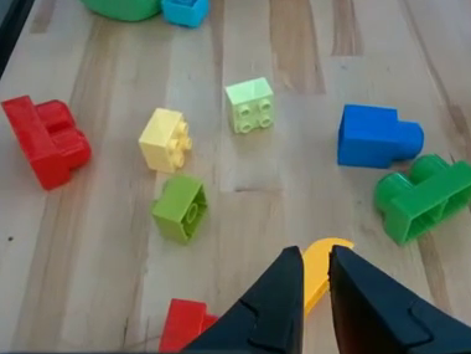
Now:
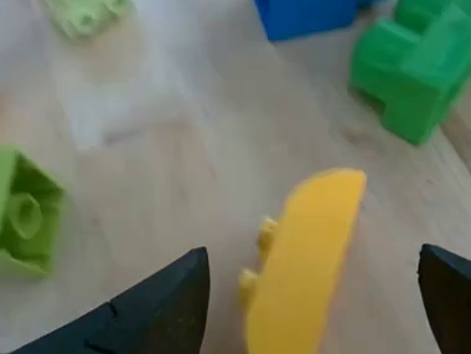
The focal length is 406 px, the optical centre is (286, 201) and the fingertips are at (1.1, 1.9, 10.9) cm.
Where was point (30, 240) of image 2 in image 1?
[189, 224]
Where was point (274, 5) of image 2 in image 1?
[345, 145]
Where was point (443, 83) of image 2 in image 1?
[411, 215]
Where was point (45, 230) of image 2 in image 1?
[194, 222]
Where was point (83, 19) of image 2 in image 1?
[245, 126]
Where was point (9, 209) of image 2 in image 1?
[189, 208]
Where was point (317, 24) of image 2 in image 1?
[367, 162]
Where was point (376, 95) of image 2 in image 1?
[383, 210]
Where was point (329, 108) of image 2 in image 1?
[358, 210]
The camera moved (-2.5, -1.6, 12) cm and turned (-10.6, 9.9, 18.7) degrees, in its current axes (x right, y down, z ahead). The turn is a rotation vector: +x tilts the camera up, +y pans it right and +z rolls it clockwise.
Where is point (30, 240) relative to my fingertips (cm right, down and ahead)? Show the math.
Match in image 1: (189, 224)
Lens distortion: small
With the camera's turn undone = (189, 224) rotated by (10.6, -9.9, -18.7) degrees = (113, 193)
Disparity in x = 113 - 30 = 83 px
Pixels from centre = 113 - 286 = -173 px
Depth = (focal length * move right - pixels from centre * move ahead) / disparity = (406 * (-2.5) - (-173) * 12) / 83 = (-1015 - (-2076)) / 83 = 1061 / 83 = 12.8 cm
Right of the camera = (x - centre x) * depth / focal length = (30 - 286) * 12.8 / 406 = -8.1 cm
Down from the camera = (y - centre y) * depth / focal length = (240 - 201) * 12.8 / 406 = 1.2 cm
Offset = (right, down, depth) - fingertips = (-8.1, 1.2, 12.8) - (1.1, 1.9, 10.9) = (-9.2, -0.7, 1.9) cm
Between the fingers? no
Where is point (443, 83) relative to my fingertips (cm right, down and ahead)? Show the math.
Match in image 1: (411, 215)
Lens distortion: small
With the camera's turn undone = (411, 215) rotated by (10.6, -9.9, -18.7) degrees = (326, 112)
Disparity in x = 326 - 443 = -117 px
Pixels from centre = 326 - 286 = 40 px
Depth = (focal length * move right - pixels from centre * move ahead) / disparity = (406 * (-2.5) - 40 * 12) / (-117) = (-1015 - 480) / (-117) = -1495 / (-117) = 12.8 cm
Right of the camera = (x - centre x) * depth / focal length = (443 - 286) * 12.8 / 406 = 4.9 cm
Down from the camera = (y - centre y) * depth / focal length = (83 - 201) * 12.8 / 406 = -3.7 cm
Offset = (right, down, depth) - fingertips = (4.9, -3.7, 12.8) - (1.1, 1.9, 10.9) = (3.8, -5.6, 1.9) cm
Between the fingers? no
